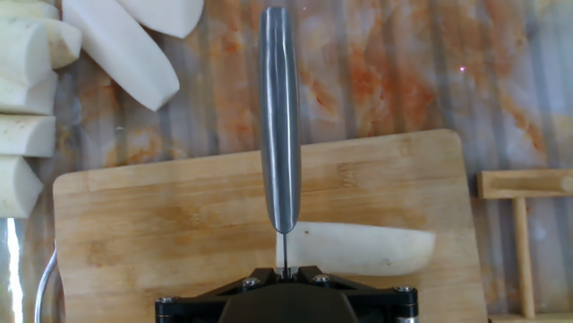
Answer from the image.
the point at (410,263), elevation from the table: 29 mm
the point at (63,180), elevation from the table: 15 mm
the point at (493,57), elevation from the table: 0 mm
